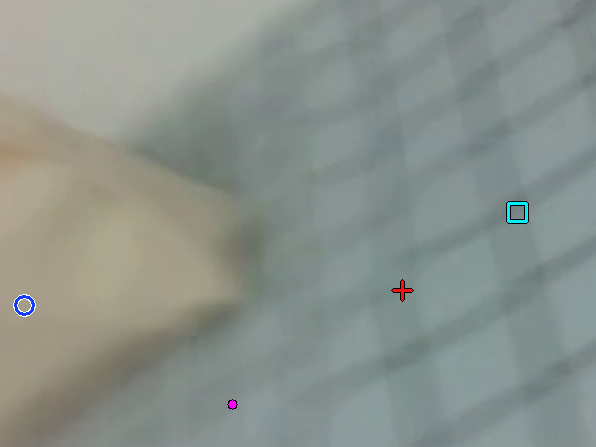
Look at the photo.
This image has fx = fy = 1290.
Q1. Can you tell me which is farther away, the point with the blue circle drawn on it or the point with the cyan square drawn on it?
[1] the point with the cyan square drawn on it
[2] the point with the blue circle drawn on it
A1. [2]

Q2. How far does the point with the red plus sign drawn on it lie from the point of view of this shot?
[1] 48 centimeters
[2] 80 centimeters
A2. [1]

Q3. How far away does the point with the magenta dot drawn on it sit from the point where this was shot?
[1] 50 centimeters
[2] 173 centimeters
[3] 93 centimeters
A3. [1]

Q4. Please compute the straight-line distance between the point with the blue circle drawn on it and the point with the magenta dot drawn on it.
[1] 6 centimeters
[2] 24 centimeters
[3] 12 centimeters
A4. [3]

